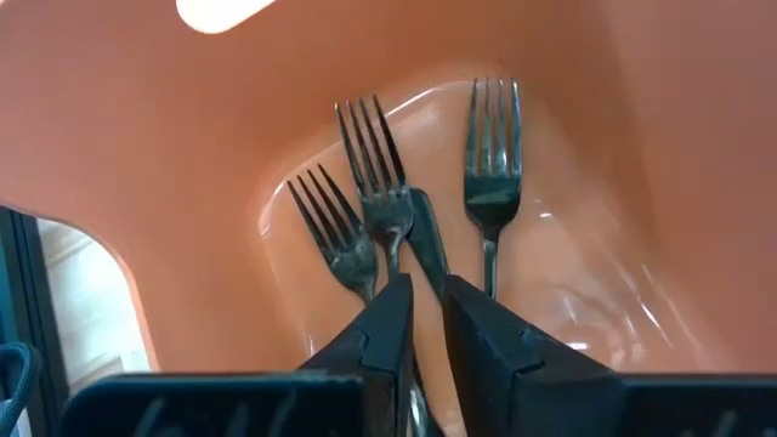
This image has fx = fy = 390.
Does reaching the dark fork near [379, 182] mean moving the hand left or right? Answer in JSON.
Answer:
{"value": "left"}
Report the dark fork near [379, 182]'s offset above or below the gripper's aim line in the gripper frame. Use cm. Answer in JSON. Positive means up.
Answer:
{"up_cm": 1.0}
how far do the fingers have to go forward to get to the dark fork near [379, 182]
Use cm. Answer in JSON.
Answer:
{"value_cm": 8.3}
